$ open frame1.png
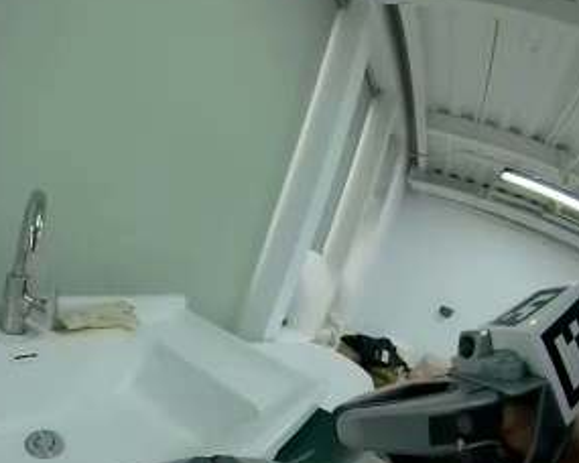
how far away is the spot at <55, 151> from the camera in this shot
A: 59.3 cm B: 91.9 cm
A

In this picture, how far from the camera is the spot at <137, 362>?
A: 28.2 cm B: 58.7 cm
B

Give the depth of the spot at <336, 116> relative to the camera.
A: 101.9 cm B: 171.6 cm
B

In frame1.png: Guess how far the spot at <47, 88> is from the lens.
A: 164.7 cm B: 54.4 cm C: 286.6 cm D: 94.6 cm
B

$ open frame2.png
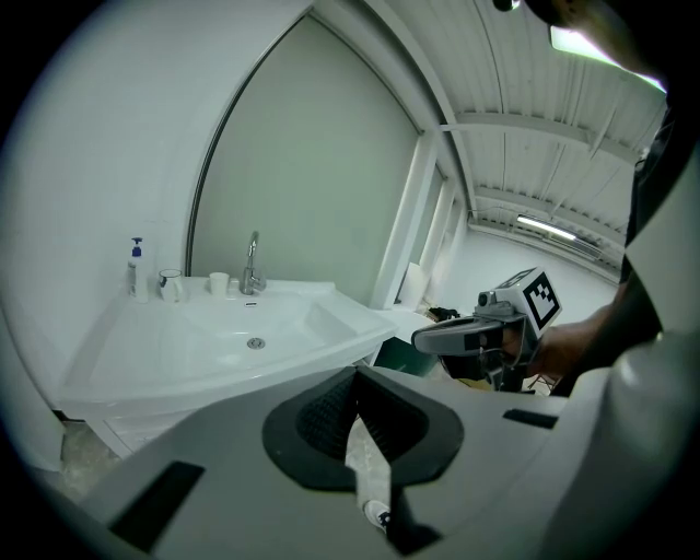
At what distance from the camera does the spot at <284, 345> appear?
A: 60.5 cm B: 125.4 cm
A

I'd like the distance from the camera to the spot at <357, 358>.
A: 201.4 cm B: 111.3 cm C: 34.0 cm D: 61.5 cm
D

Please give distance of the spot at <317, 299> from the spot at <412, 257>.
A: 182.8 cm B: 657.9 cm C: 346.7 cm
A

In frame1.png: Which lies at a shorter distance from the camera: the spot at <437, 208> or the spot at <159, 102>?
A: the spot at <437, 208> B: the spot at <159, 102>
B

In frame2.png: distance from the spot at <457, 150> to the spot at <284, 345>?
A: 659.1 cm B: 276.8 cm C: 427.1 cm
B

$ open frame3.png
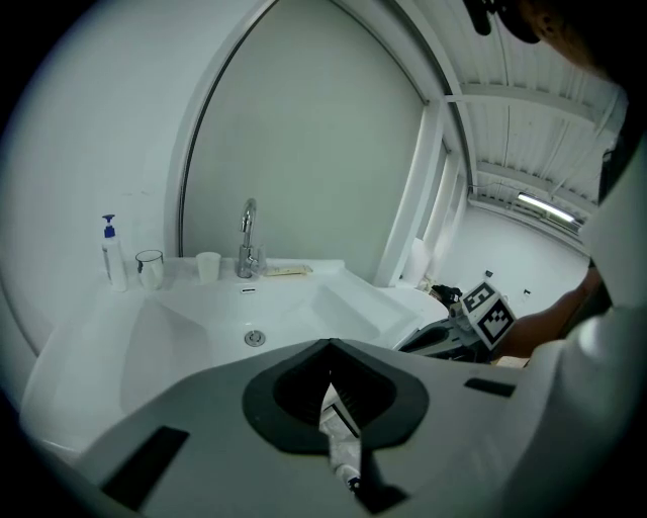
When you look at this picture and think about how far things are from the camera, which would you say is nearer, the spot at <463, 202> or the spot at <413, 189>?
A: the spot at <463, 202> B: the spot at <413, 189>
B

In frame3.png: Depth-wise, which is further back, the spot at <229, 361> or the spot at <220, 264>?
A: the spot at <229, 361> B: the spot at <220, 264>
B

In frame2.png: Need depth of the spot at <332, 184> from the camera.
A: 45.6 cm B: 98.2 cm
B

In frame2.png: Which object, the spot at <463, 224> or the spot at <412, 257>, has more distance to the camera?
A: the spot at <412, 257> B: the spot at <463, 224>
B

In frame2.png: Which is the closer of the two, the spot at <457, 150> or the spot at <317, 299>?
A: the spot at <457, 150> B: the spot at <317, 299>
B

